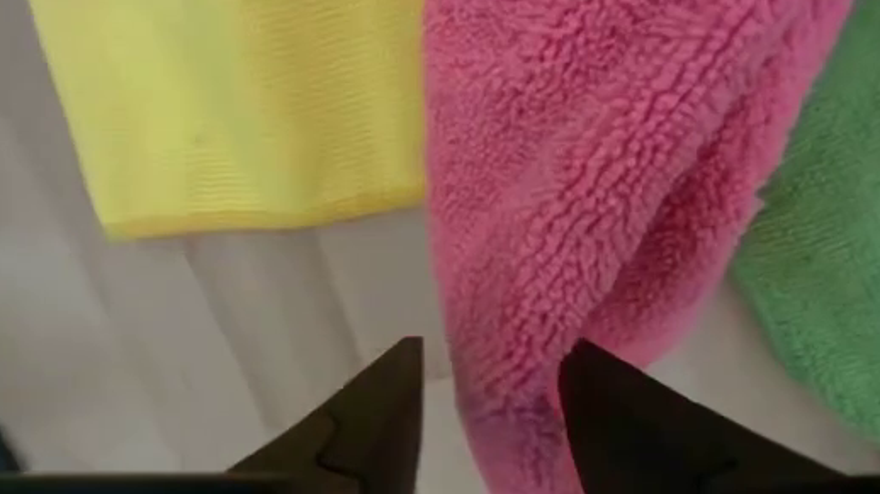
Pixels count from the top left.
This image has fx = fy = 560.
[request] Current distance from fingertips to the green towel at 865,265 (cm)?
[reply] 8.4
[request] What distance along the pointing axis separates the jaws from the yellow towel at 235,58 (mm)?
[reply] 60
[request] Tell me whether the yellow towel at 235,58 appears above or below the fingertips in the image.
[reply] Above
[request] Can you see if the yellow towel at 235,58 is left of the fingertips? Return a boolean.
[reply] True
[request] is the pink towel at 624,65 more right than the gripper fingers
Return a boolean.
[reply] True
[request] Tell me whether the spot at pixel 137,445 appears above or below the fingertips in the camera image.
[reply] Below
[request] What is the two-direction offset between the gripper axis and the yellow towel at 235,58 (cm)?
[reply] left by 6.7, then up by 5.6
